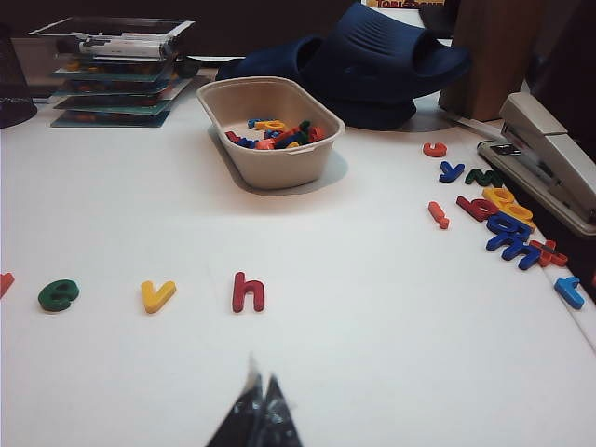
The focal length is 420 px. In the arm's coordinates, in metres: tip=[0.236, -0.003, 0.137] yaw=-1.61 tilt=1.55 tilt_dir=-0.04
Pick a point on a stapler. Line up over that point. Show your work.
Stapler: at (549, 158)
Where the gripper would land: below the picture
Gap right in the picture ≈ 0.212 m
Gap up in the picture ≈ 0.276 m
Picture right, in the arm's axes = (cos(yaw), sin(yaw)) = (cos(-1.61), sin(-1.61)) = (-0.039, -0.999)
Picture up, in the arm's axes = (-sin(yaw), cos(yaw)) = (0.999, -0.039)
Move = gap right × picture right + gap up × picture up = 0.212 × (-0.039, -0.999) + 0.276 × (0.999, -0.039) = (0.267, -0.223) m
New position = tip + move = (0.236, -0.003) + (0.267, -0.223) = (0.503, -0.226) m
Length of the move = √(0.267² + (-0.223)²) = 0.348 m
Lined up before the move (within 0.02 m)? 0.348 ≥ 0.02, so no
